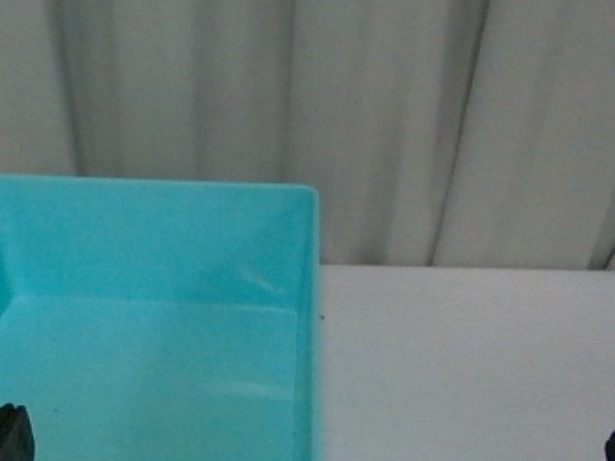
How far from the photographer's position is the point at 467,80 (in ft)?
1.78

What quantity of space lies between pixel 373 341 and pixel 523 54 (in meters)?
0.22

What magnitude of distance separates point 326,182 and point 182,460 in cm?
24.7

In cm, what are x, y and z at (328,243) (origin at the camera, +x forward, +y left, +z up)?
(61.0, -1.6, -1.1)

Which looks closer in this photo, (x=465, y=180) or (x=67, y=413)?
(x=67, y=413)

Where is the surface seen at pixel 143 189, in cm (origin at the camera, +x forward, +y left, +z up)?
(50.8, 11.4, 2.8)

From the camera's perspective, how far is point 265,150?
56.6cm

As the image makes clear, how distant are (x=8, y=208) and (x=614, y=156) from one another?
1.459 ft

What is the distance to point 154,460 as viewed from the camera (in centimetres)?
41.7

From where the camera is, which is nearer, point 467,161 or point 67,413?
point 67,413

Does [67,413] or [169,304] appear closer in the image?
[67,413]

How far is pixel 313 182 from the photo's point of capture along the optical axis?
57.6cm

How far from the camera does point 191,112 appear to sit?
21.37 inches

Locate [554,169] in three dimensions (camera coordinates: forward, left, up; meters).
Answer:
(0.572, -0.185, 0.045)

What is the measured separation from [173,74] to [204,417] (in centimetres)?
24.0

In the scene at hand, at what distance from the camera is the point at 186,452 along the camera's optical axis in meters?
0.42

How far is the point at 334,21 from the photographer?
1.661 feet

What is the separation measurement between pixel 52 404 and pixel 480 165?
35.0cm

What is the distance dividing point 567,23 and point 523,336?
0.22 metres

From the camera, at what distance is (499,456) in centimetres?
44.3

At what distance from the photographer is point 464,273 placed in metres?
0.62
